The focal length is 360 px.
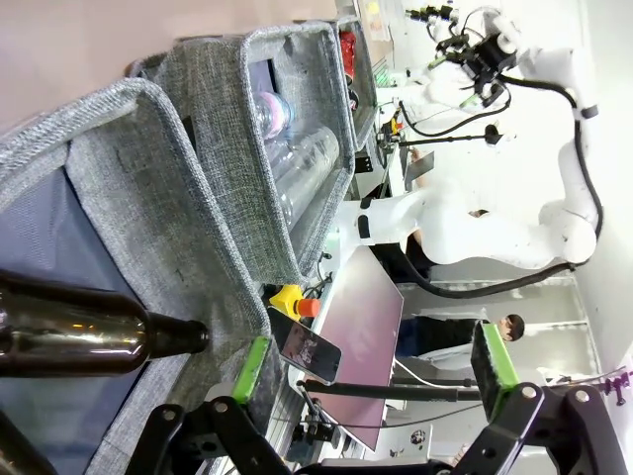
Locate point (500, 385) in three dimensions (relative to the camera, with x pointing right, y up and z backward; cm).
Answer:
(5.7, -4.4, -9.5)

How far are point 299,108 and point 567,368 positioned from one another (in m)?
3.624

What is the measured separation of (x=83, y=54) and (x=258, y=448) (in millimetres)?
271

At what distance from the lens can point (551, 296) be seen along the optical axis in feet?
10.767

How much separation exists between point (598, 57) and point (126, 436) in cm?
361.2

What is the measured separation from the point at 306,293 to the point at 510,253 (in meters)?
0.487

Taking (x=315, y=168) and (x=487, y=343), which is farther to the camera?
(x=315, y=168)

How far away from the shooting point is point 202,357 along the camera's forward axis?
287mm

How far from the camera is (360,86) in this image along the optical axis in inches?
29.64

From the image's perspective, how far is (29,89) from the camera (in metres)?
0.160

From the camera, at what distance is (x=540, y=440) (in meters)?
0.082

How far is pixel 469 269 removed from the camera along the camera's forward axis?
3.630 m

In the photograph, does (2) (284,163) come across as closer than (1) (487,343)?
No

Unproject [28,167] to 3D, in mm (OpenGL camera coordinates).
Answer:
(-164, 43, -154)

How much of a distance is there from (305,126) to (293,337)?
33.8 centimetres

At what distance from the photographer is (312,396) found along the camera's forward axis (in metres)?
0.727

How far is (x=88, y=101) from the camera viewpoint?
13.1cm

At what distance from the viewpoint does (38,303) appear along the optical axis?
5.32 inches

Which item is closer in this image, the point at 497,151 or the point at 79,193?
the point at 79,193

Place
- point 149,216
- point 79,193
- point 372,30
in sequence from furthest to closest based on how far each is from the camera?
point 372,30
point 149,216
point 79,193

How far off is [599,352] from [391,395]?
3.545 metres

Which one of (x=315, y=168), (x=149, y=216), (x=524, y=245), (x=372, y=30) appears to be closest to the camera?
(x=149, y=216)

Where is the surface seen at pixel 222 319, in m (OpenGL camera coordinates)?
(-0.079, -0.064, -0.290)
